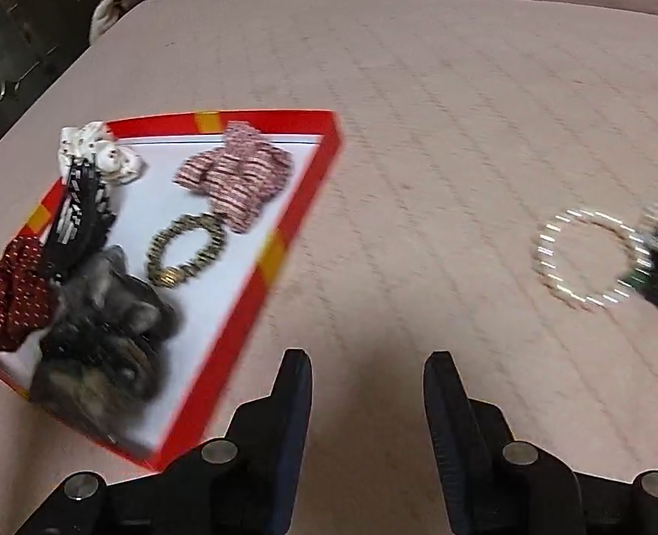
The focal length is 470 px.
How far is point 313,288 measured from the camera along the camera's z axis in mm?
273

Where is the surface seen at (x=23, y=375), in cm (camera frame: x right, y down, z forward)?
(-23.1, 8.3, 28.9)

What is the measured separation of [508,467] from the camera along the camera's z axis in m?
0.08

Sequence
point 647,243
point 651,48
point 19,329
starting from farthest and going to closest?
point 651,48
point 19,329
point 647,243

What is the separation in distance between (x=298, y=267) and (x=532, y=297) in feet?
0.46

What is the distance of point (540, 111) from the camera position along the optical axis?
308 mm

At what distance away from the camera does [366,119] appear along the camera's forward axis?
356 millimetres

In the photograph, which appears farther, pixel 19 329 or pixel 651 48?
pixel 651 48

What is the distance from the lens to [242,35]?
0.53 m

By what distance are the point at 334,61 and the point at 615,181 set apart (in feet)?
0.96

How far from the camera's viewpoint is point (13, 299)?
0.989 ft

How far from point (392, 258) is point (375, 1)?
40.5 centimetres

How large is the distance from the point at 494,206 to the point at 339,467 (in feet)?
0.58

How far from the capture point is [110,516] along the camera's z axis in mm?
66

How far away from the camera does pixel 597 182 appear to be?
25.8 centimetres

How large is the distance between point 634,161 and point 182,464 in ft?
1.02

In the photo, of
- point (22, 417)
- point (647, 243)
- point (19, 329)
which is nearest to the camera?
point (647, 243)

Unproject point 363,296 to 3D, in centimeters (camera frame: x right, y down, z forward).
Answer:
(1.9, 1.6, 26.1)

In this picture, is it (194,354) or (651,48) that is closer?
(194,354)

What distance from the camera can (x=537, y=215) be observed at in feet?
0.85

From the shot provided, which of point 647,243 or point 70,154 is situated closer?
point 647,243

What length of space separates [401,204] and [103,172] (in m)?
0.26

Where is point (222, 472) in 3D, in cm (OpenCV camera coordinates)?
(-1.9, 3.6, 7.4)
